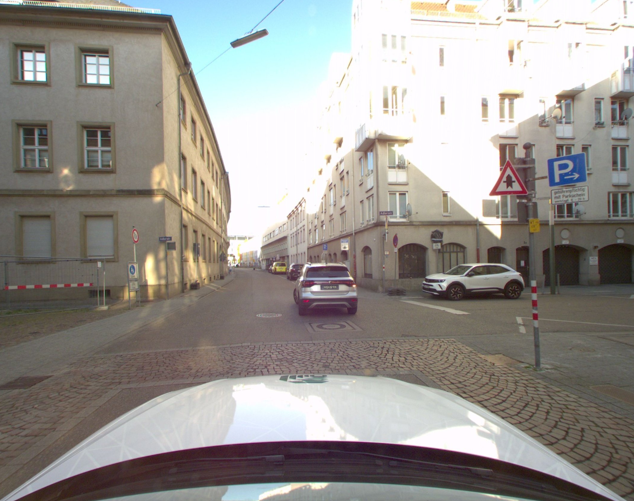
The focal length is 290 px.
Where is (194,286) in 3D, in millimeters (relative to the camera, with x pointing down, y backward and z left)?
(2293, -18187, 7978)

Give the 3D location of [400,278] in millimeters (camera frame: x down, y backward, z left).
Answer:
(1516, -15703, -4387)

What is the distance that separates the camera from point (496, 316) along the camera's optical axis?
8.34 m

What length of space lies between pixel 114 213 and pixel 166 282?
406cm

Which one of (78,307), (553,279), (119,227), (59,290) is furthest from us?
(553,279)

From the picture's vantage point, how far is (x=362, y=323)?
7.50 meters

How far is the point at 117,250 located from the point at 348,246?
43.2ft

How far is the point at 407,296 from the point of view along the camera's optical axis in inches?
554

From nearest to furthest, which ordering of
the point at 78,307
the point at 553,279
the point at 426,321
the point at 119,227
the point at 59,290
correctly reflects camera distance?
1. the point at 426,321
2. the point at 59,290
3. the point at 78,307
4. the point at 119,227
5. the point at 553,279

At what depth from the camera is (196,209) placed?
20596 mm

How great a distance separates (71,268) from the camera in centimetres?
1295

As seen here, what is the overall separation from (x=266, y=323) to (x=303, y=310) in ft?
4.41

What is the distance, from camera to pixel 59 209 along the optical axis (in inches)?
513

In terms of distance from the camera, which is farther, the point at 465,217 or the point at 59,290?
the point at 465,217

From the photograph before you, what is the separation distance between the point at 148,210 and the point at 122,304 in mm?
4517

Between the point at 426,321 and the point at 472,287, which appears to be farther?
the point at 472,287

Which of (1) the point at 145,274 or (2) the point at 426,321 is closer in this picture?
(2) the point at 426,321

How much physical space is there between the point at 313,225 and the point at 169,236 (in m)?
20.0

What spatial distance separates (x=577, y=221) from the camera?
17.2 metres

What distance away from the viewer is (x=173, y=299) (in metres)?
13.5

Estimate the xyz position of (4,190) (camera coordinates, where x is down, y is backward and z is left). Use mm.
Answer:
(-2742, -12645, 14441)

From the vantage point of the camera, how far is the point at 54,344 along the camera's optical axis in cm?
573

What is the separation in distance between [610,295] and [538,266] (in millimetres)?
3455
